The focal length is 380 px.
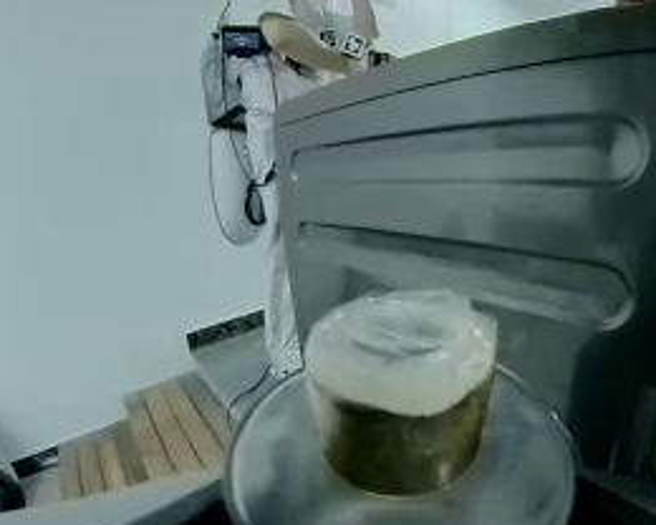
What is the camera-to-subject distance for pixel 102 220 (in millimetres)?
1537

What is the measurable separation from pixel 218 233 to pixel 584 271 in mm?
1761

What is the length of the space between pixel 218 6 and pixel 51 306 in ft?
4.917

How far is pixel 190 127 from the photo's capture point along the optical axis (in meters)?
1.676

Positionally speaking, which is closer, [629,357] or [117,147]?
[629,357]

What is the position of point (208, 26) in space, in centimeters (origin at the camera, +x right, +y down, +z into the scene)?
(-58.3, -107.9, 162.1)

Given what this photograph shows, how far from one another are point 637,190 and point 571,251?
60 mm

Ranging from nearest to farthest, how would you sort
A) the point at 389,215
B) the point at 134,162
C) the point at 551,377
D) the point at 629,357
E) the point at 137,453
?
the point at 629,357, the point at 551,377, the point at 389,215, the point at 137,453, the point at 134,162

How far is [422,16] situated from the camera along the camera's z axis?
2292 mm

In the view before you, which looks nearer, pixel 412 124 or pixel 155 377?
pixel 412 124

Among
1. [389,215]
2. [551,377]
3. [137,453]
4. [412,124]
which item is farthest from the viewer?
[137,453]

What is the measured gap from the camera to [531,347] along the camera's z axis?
0.859 feet

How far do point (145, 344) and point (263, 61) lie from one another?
4.272 ft

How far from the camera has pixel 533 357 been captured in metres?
0.261

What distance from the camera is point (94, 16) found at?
4.472 ft

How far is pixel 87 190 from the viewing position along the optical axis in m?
1.485

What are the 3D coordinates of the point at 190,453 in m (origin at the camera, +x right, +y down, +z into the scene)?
(-0.489, 0.644, 1.226)

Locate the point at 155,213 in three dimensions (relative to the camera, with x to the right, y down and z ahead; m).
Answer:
(-0.763, -0.216, 1.655)

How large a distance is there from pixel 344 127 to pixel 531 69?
0.721ft

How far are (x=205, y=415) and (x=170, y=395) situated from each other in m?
0.277

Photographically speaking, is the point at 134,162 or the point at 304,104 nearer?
the point at 304,104

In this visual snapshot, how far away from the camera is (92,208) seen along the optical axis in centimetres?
150.8

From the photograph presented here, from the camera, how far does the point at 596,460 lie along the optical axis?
22.4 centimetres
